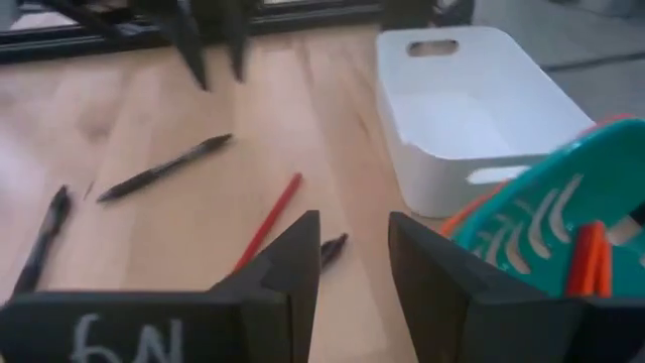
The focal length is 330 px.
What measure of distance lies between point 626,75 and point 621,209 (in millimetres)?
2206

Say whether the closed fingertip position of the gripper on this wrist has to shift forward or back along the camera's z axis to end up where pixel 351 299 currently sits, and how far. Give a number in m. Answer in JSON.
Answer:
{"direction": "forward", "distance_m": 0.129}

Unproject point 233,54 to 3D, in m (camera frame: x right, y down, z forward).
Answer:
(-0.065, -0.093, 0.241)

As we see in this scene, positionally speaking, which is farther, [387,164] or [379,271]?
[387,164]

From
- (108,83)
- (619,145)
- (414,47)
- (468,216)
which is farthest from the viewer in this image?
(108,83)

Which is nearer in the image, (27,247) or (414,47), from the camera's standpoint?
(27,247)

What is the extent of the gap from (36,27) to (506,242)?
703 mm

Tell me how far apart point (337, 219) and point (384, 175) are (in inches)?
2.70

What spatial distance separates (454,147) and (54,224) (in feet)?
1.246

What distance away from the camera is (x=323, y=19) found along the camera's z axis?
526 mm

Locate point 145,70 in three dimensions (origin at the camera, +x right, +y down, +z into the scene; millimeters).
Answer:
(-249, -156, 459)

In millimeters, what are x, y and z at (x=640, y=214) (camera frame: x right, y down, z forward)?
(261, 28, 266)

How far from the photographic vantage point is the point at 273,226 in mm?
282

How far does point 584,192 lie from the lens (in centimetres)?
24.0

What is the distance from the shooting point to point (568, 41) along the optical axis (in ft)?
6.756

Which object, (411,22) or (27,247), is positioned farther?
(411,22)

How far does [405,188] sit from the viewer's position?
0.290 m

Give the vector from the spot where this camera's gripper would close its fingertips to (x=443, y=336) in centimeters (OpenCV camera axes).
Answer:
(1.6, 1.5, -3.9)

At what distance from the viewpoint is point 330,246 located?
0.261 metres

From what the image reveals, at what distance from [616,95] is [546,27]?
0.796 metres

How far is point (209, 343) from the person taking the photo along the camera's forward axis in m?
0.037

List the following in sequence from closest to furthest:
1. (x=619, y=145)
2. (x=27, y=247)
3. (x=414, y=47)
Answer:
(x=619, y=145), (x=27, y=247), (x=414, y=47)

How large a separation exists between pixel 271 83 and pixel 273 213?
21.2 cm

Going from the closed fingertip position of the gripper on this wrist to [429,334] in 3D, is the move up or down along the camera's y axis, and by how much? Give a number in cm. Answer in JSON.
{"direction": "down", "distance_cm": 1.8}

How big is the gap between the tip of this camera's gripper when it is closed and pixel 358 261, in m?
0.157

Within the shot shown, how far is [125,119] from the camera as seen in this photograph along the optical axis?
0.385m

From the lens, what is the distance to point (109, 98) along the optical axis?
1.363ft
